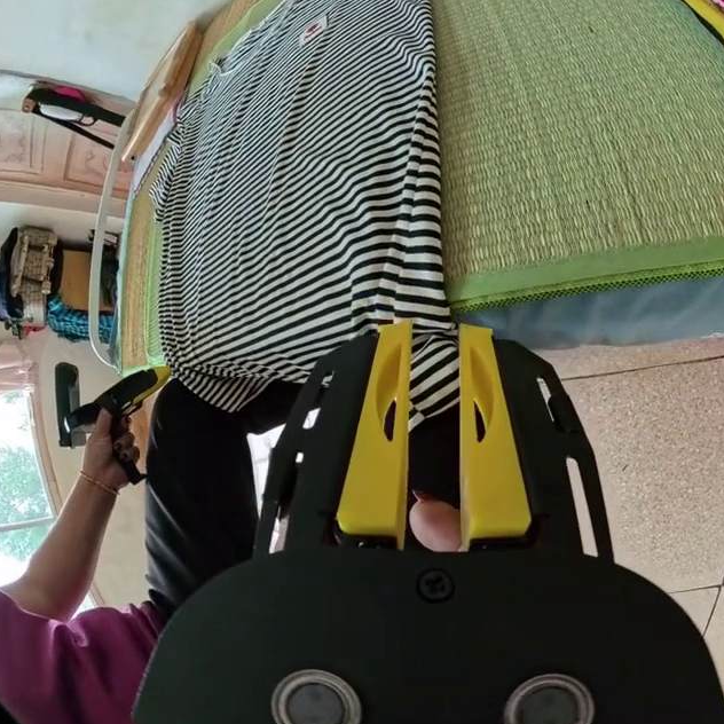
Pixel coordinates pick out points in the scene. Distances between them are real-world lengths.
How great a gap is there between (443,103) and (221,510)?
598 mm

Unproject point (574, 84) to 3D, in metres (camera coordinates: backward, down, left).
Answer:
(-0.136, -0.197, -0.137)

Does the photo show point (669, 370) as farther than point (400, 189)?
Yes

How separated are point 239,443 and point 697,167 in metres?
0.670

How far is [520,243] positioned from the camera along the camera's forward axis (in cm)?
17.3

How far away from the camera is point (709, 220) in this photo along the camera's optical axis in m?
0.095

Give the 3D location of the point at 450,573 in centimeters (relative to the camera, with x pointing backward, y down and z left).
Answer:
(-4.7, 3.7, -1.3)

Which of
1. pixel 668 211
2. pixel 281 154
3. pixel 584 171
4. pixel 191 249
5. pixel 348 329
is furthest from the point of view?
pixel 191 249

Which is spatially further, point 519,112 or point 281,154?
point 281,154

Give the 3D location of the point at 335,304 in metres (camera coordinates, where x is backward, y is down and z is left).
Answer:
(-0.273, -0.049, 0.024)

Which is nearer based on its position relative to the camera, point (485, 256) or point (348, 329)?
point (485, 256)

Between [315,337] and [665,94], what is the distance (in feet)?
1.124

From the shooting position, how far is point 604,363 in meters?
0.594

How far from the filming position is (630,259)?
13.1 cm

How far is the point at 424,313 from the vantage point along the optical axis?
212 millimetres

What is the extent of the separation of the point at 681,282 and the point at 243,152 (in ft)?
1.717

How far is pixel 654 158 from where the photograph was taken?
11.2 centimetres

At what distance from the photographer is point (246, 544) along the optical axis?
17.73 inches

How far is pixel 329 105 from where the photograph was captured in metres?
0.284

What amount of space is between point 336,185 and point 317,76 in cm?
18.9

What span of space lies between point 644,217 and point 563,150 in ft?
0.229

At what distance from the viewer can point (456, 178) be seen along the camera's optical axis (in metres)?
0.201

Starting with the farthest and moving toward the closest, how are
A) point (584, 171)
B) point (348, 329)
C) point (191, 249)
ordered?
1. point (191, 249)
2. point (348, 329)
3. point (584, 171)
